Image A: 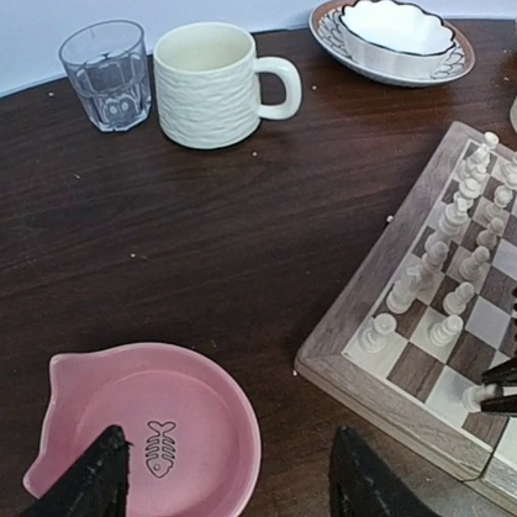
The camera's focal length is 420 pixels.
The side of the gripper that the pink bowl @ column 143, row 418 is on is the left.
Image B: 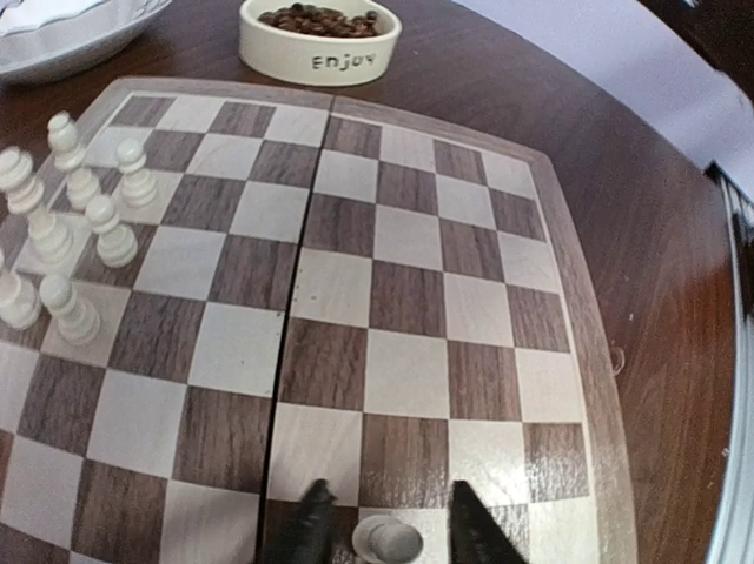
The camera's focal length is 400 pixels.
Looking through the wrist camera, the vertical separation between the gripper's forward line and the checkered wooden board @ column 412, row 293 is 2.4 cm up.
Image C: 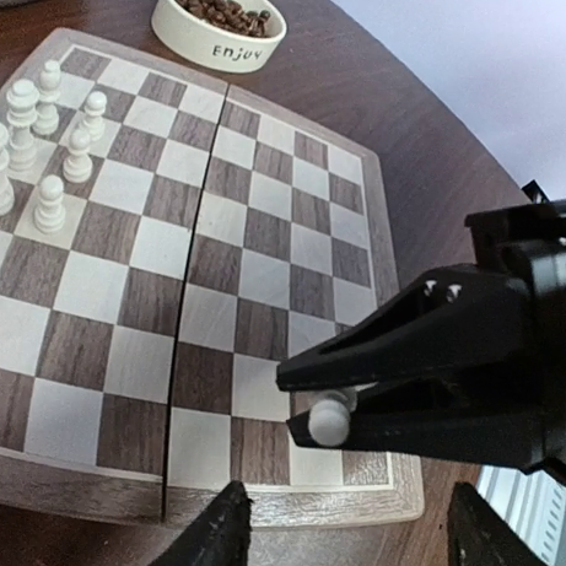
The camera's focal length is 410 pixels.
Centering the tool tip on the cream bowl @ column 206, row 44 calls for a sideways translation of 12.1 cm left.
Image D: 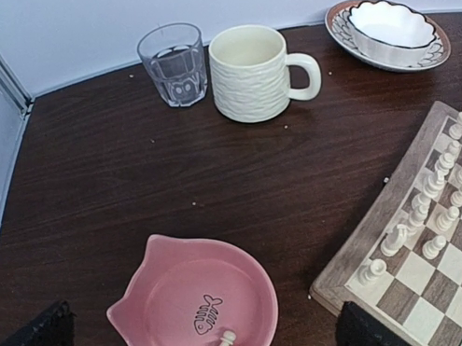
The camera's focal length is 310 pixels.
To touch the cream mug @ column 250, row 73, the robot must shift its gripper 4.7 cm right, 3.8 cm up and 27.1 cm forward.
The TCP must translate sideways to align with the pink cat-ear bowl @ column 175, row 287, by 2.8 cm left.
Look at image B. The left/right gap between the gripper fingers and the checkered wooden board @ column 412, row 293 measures 0.8 cm right.
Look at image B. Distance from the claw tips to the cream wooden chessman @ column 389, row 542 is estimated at 1.3 cm.
